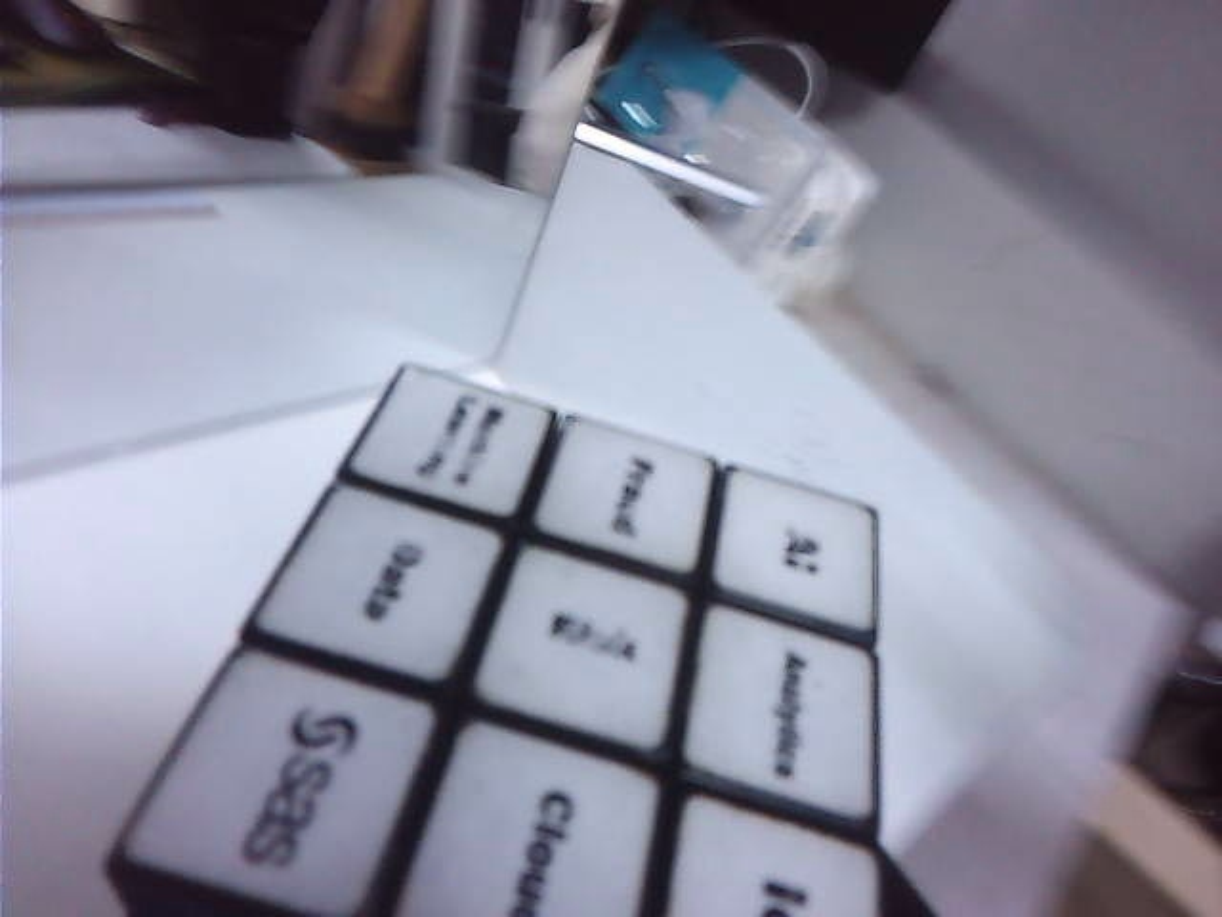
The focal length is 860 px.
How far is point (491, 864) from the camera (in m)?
0.062
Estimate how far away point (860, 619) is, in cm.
8.7
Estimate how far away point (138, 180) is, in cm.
25.2
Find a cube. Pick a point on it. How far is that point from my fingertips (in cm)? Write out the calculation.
Where the fingertips would meet: at (542, 808), depth ≈ 9.5 cm
Cube: at (556, 650), depth ≈ 7.7 cm
Ahead = object depth − fingertip depth = 7.7 − 9.5 = -1.8 cm
Right of the fingertips ≈ 0.3 cm
Down from the fingertips ≈ -2.1 cm
Distance = √(ahead² + right² + down²) = √((-1.8)² + 0.3² + (-2.1)²) = 2.8 cm
